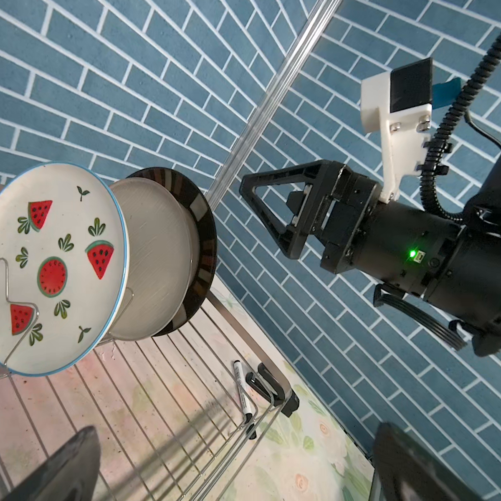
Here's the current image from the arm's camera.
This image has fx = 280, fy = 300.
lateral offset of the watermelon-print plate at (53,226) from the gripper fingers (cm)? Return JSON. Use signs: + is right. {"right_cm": -19.5}
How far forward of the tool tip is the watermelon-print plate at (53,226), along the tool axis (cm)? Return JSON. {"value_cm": 23.6}
